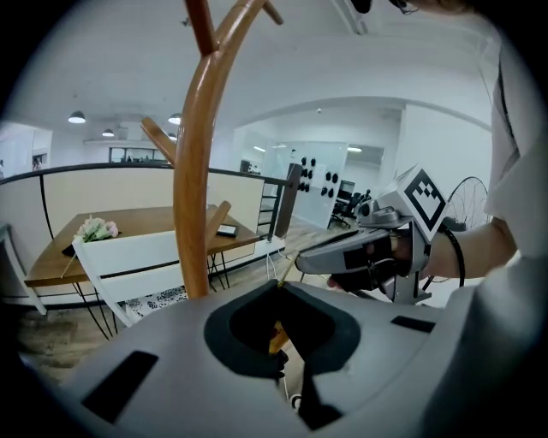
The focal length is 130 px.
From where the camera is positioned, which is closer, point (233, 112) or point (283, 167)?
point (233, 112)

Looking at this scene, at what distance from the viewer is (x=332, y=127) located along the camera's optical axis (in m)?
2.89

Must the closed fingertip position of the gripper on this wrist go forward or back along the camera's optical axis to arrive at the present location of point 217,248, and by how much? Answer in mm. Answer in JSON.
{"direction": "forward", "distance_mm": 374}

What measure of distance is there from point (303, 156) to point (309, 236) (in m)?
2.55

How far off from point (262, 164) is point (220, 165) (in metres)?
1.44

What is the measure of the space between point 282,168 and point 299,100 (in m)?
2.91

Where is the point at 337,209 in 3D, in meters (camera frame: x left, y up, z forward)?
(-2.162, 0.262, 4.228)

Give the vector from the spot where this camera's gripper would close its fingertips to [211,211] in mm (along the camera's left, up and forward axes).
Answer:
(452, 88, 735)

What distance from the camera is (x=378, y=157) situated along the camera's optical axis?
3907mm

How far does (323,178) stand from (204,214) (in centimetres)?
373.4

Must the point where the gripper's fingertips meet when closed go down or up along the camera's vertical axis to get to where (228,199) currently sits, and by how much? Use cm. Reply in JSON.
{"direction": "up", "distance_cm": 20.4}

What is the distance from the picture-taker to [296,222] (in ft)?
11.61

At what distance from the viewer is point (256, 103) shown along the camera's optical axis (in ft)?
6.72

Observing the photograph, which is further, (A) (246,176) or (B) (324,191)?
(B) (324,191)

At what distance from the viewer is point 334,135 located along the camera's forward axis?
293.8cm

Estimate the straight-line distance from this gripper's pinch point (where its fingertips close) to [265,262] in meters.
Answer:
1.66

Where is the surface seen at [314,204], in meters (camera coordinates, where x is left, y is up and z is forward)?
(-1.141, 0.346, 3.668)

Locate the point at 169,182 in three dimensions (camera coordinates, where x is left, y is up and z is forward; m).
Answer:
(0.719, 0.232, 0.719)

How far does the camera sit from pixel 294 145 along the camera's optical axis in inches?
154.18

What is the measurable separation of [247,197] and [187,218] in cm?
116.2

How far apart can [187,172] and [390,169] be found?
11.804 feet

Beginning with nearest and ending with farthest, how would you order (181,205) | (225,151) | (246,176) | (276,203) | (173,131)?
(181,205), (246,176), (276,203), (225,151), (173,131)

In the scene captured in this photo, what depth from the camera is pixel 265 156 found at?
427.3 cm

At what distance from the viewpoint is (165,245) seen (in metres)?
0.31

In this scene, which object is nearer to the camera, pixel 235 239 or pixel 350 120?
pixel 235 239

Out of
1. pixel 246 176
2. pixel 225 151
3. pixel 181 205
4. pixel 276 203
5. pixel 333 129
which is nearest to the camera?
pixel 181 205

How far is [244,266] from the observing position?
4.952 ft
